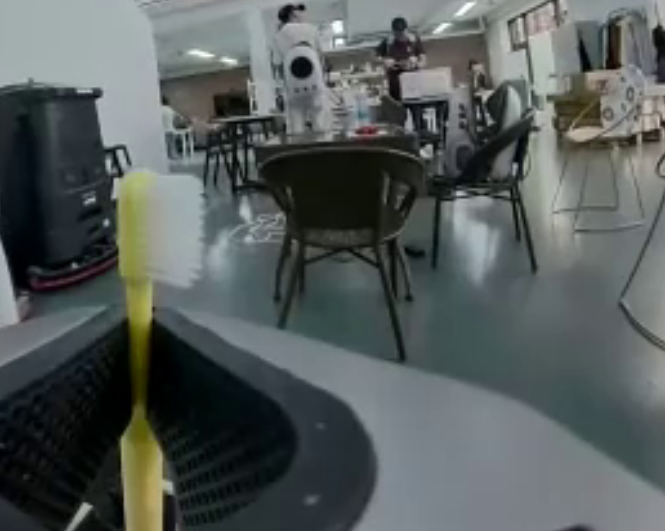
distant one of the spot at [354, 32], the spot at [202, 300]	the spot at [354, 32]
the spot at [19, 6] z-depth	1.45 m
the yellow toothbrush at [132, 246] range from camera	0.10 m
